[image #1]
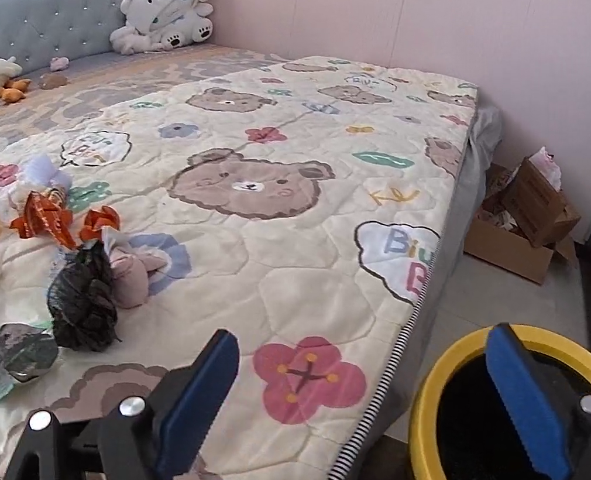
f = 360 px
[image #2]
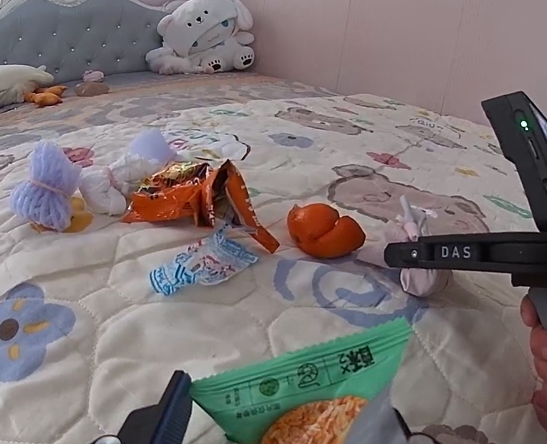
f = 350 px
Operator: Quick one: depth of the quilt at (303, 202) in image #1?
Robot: 46.7 cm.
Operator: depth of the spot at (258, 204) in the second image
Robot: 35.7 cm.
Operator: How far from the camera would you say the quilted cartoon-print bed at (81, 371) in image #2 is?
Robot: 14.3 cm.
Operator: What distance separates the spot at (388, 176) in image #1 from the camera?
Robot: 56.6 cm.
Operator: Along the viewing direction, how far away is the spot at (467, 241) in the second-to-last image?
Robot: 136.2 cm.
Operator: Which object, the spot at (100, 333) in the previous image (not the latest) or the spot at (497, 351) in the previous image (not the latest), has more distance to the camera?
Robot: The spot at (100, 333) in the previous image (not the latest).
